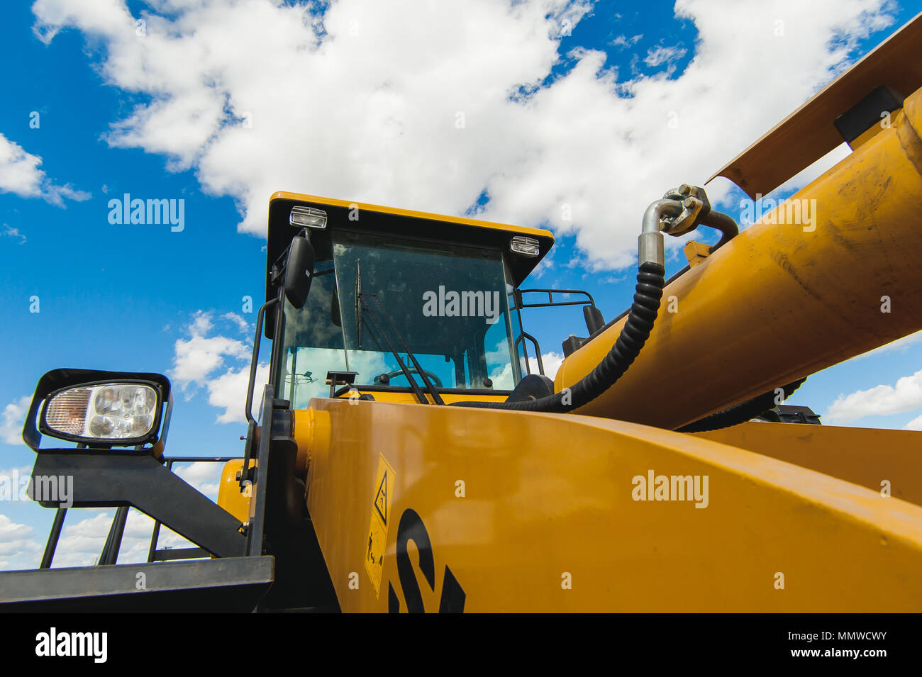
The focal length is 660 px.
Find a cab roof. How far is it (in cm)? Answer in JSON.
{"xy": [401, 227], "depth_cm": 348.6}
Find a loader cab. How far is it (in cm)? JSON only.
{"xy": [398, 300], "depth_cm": 329.7}
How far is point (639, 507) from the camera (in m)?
1.07
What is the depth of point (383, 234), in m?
3.48
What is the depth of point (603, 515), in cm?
110.8
